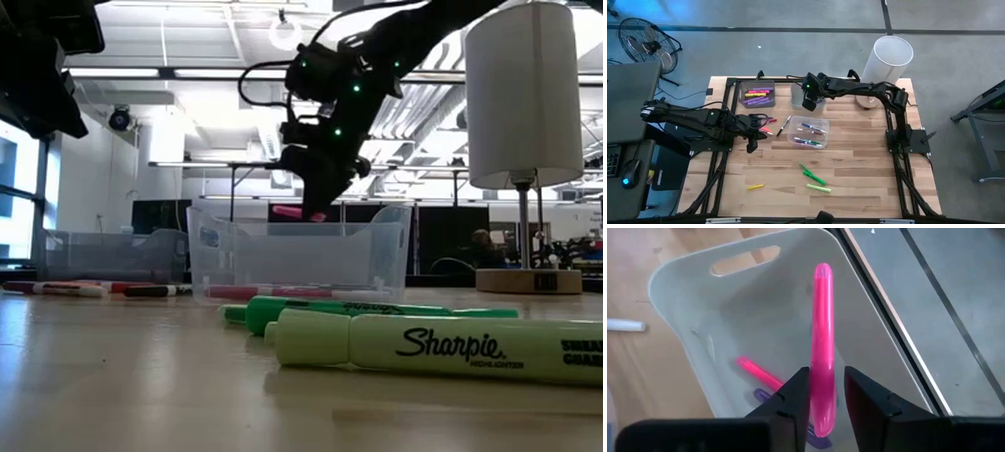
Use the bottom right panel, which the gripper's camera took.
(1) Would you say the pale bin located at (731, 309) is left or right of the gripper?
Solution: left
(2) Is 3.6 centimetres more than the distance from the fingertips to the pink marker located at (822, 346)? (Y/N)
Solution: Y
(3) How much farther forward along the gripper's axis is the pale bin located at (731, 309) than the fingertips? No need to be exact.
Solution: 10 centimetres
